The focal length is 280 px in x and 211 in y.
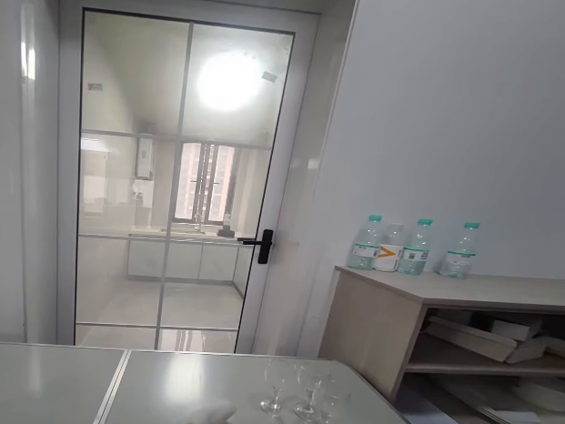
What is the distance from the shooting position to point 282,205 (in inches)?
43.24

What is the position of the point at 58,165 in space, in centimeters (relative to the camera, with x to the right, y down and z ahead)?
(-75.0, -23.2, 84.3)

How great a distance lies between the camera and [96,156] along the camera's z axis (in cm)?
267.4

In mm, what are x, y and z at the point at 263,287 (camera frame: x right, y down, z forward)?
(-67, 393, 1106)

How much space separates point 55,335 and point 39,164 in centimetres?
88.0

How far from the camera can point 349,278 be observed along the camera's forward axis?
902 mm

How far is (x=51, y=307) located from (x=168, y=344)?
332.3 cm

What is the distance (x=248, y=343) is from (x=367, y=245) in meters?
0.703

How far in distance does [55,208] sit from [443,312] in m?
1.366

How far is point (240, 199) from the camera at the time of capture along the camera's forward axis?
3643mm

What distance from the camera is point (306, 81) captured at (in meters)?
1.056

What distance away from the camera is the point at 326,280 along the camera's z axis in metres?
0.964

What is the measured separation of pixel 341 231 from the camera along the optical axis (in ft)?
3.149

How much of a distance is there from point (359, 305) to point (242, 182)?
295.3 cm

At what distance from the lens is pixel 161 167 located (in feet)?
9.917

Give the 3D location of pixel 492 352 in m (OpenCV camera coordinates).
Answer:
(0.523, 0.486, 0.853)

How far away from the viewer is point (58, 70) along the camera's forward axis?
2.696 ft
